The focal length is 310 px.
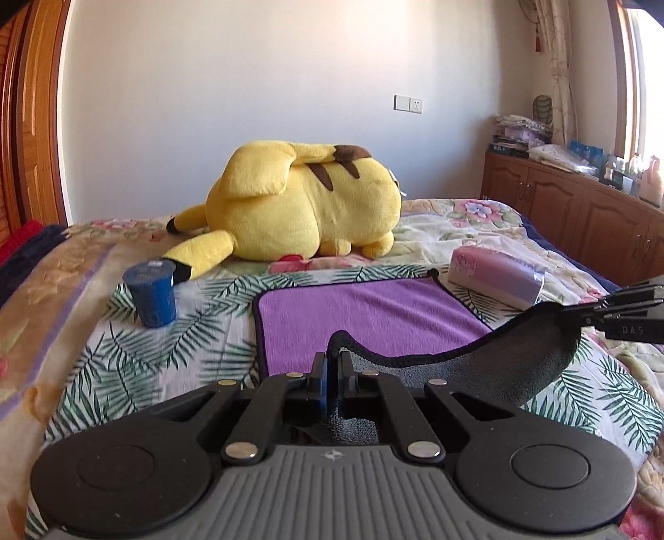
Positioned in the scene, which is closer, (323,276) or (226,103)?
(323,276)

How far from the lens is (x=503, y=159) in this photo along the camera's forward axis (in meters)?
1.534

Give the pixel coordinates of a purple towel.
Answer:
[365,312]

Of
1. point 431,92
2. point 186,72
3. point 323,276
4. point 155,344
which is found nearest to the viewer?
point 155,344

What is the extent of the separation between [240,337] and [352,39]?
1.599 metres

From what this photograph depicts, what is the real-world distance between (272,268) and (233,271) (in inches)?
2.74

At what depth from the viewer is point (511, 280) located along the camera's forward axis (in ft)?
1.368

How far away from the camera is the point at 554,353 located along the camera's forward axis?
20.9cm

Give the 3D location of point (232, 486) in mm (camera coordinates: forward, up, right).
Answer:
(47, -38, -20)

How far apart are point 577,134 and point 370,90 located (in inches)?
49.35

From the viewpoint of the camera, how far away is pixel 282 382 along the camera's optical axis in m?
0.096

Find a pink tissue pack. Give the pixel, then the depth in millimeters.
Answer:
[498, 278], 430 millimeters

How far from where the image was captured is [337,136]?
1460 mm

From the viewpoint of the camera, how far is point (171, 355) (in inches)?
11.53

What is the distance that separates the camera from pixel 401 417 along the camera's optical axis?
0.239 ft

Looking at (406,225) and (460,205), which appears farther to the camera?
(460,205)

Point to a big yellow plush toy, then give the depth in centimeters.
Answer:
[303,208], 54.2 centimeters

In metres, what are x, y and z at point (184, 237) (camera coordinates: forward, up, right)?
(0.638, 0.115, -0.346)

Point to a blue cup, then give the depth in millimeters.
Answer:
(152, 297), 312 millimeters

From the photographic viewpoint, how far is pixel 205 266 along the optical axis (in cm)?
46.0

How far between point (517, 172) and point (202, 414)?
6.142 feet
